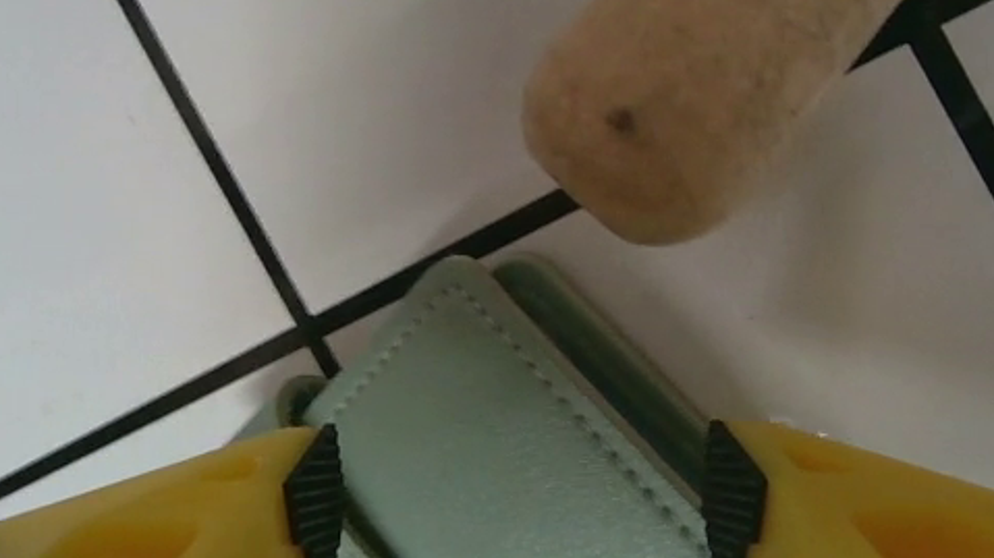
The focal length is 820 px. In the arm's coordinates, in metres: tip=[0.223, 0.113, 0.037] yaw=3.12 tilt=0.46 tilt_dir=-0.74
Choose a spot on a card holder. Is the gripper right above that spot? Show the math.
Card holder: at (501, 436)
Going straight down, the gripper lands at: (578, 384)
Gap right in the image ≈ -0.013 m
Gap up in the image ≈ -0.010 m
Image right, in the arm's axes = (cos(yaw), sin(yaw)) = (cos(3.12), sin(3.12)) = (-1.000, 0.022)
Image up, in the arm's axes = (-sin(yaw), cos(yaw)) = (-0.022, -1.000)
Move = gap right × image right + gap up × image up = -0.013 × (-1.000, 0.022) + (-0.010) × (-0.022, -1.000) = (0.013, 0.010) m
Target = tip + move = (0.223, 0.113) + (0.013, 0.010) = (0.236, 0.123) m
Distance to move = √(0.013² + 0.010²) = 0.016 m
Lined up (within 0.02 m)? 0.016 < 0.02, so yes
